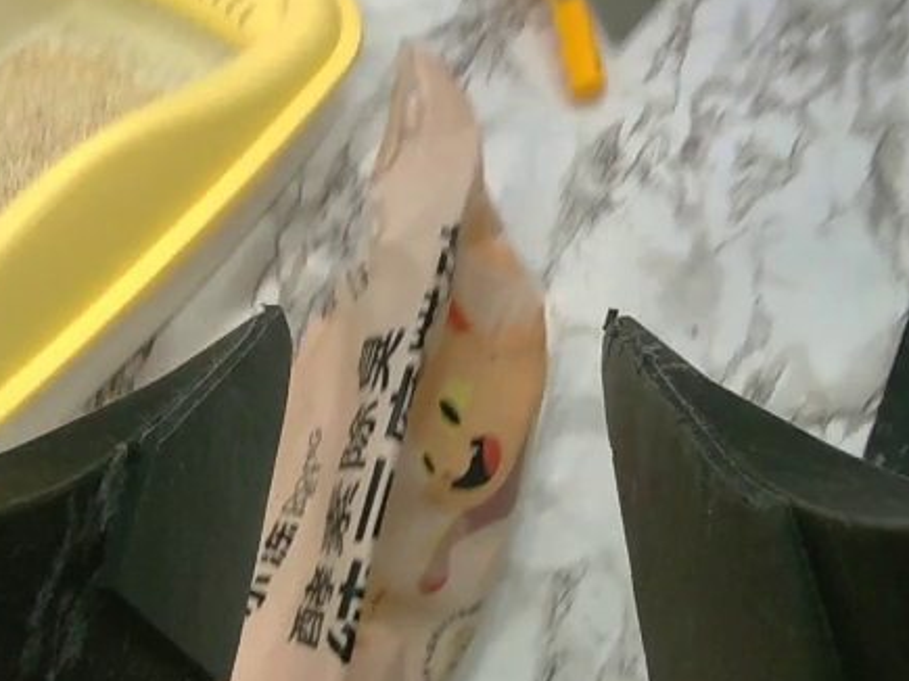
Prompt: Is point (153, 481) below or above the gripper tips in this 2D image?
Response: below

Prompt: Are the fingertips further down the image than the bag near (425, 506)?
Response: no

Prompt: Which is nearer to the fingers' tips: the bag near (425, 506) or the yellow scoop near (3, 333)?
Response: the bag

